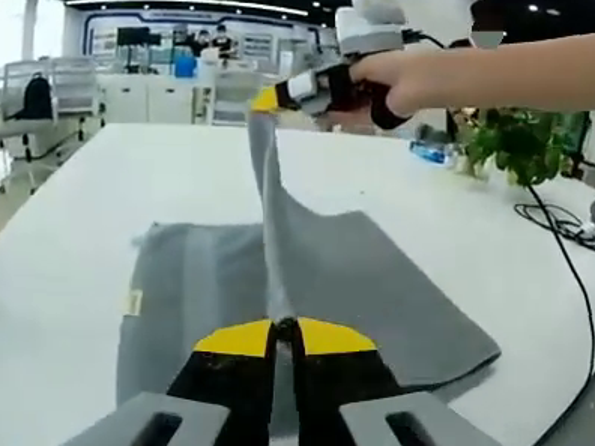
Question: Which lies at the greater depth: the grey towel @ (388, 280) or the point at (98, 141)? Tell me briefly.
Answer: the point at (98, 141)

Question: depth of the plant @ (522, 141)
A rough figure will do. Tell me briefly.
Answer: I'd estimate 72cm.

Question: What depth would a depth sensor at the camera report for the white table @ (41, 247)? A rough figure will do. Tell me briefly.
Answer: The white table @ (41, 247) sits about 34cm away.

Question: What distance separates the point at (191, 119) from the camera? A rough figure will do. Tell me briefly.
Answer: About 257cm from the camera.

Question: how far away is the point at (143, 80) from the camera in this shot
A rough figure will do. Tell me briefly.
Answer: I'd say 230cm.

Question: How far into the scene is the point at (245, 265), counting from the camera? A rough figure will do. Tell me briefly.
Answer: Around 41cm.

